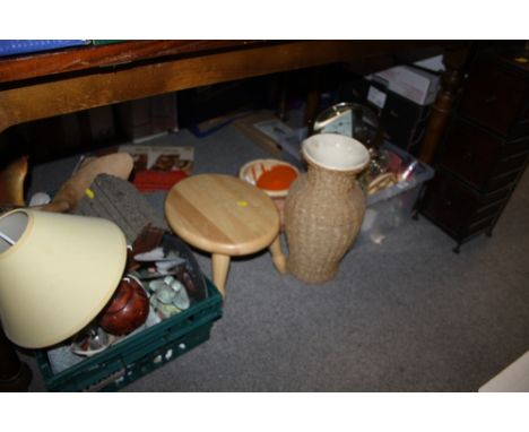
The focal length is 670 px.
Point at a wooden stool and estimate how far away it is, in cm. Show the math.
Location: (224, 221)
Edge pixels: (170, 190), (285, 259)
Size in the image = √((285 − 170)² + (259 − 190)²) = 134 px
Physical size ≈ 33.3 cm
Depth = focal length × physical size / size in the image = 670 × 33.3 / 134 = 166.5 cm
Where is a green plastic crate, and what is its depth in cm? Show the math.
Location: (137, 350)
Edge pixels: (51, 390), (220, 313)
Size in the image = √((220 − 51)² + (390 − 313)²) = 186 px
Physical size ≈ 41.2 cm
Depth = focal length × physical size / size in the image = 670 × 41.2 / 186 = 148.4 cm
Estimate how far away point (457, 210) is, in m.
1.953
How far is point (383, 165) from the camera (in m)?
1.939
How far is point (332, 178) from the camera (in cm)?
158.3
